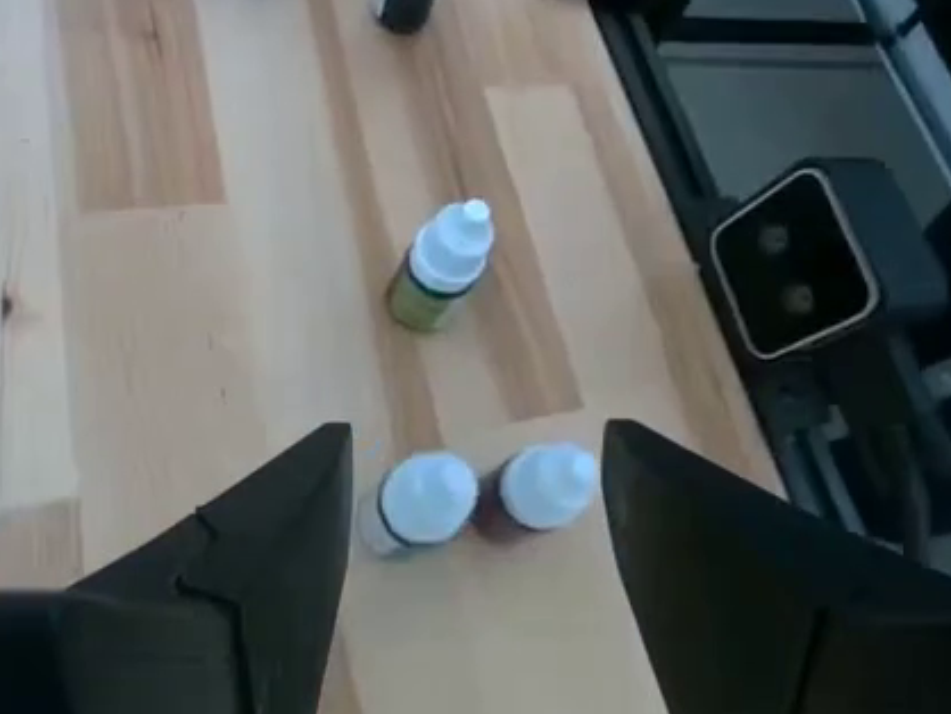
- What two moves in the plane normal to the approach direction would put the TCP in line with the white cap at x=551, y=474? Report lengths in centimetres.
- Right: 1.8 cm, down: 2.5 cm.
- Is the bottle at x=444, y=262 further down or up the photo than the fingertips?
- Up.
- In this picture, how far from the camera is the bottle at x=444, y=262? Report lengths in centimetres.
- 17.3 cm.
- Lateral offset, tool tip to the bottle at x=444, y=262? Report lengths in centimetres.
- Left: 0.4 cm.
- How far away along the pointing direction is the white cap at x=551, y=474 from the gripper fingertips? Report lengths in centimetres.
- 3.7 cm.
